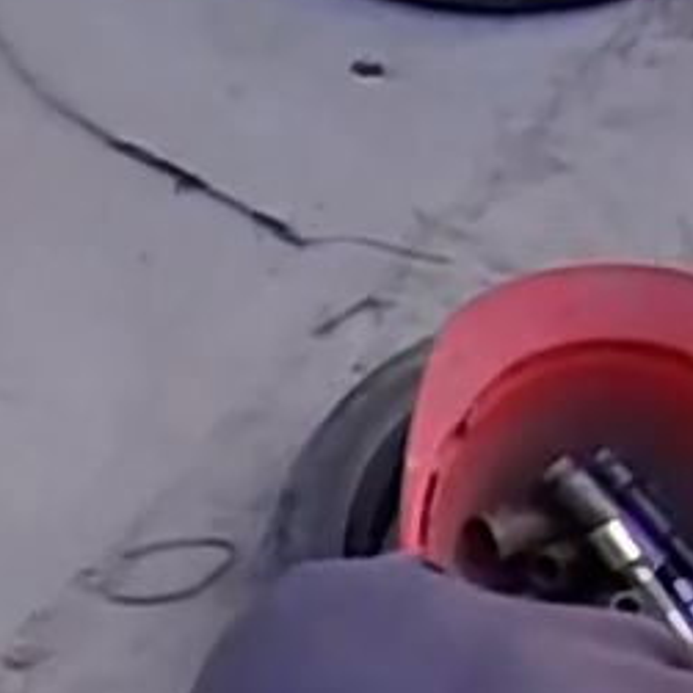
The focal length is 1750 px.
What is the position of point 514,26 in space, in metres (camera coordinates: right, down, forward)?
(0.120, -0.230, 1.270)

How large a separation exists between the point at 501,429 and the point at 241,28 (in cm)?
44.8

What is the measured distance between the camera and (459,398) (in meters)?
0.909

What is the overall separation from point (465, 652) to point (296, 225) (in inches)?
30.07

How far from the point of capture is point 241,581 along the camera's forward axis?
1.015 m

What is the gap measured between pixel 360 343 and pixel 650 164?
260 millimetres

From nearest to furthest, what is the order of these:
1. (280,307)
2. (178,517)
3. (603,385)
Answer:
(603,385) < (178,517) < (280,307)

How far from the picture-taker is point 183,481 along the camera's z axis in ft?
3.550

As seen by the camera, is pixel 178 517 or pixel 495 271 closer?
pixel 178 517

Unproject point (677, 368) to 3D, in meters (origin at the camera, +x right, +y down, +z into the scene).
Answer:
(0.171, 0.012, 0.921)

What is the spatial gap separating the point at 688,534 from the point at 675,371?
89 mm

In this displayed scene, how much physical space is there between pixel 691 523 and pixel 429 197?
0.329m

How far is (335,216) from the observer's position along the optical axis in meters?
1.170

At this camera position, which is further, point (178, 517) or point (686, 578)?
point (178, 517)

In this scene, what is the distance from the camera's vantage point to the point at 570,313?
91.4 cm

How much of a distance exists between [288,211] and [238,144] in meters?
0.069

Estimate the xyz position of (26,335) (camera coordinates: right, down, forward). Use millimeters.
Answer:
(-211, -7, 1142)

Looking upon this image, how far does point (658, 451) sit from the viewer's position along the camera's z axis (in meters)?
0.936

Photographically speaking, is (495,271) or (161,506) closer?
(161,506)

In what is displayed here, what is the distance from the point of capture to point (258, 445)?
1088 mm

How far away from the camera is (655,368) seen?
923mm

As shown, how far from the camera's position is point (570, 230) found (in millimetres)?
1210

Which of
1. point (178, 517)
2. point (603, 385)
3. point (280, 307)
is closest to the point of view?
point (603, 385)
